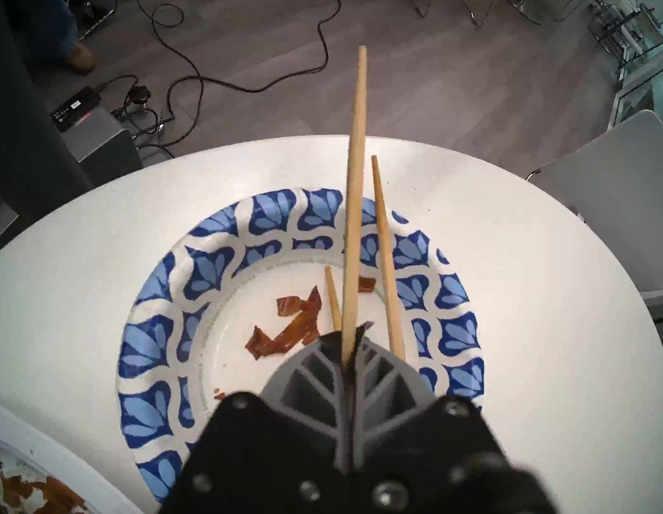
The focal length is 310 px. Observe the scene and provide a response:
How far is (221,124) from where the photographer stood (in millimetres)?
1044

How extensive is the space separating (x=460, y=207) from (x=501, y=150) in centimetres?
157.2

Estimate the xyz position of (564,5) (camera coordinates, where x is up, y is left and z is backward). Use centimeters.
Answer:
(288.2, -263.3, -264.9)

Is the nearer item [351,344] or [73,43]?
[351,344]

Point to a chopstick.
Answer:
(355, 213)

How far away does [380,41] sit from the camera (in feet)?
4.727

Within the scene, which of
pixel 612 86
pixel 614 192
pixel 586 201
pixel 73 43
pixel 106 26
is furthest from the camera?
pixel 612 86

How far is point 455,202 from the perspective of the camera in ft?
0.823

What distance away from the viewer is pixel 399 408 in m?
0.084

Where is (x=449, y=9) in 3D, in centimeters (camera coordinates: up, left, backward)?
(165.3, -77.1, -178.5)

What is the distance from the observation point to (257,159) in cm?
20.3

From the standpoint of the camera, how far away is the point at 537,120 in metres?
1.741

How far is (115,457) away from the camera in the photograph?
13.3cm

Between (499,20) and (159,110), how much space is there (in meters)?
2.509

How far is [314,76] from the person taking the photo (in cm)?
124.1

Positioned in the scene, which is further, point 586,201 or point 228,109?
point 228,109

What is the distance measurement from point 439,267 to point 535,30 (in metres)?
3.327

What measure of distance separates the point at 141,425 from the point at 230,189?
136mm
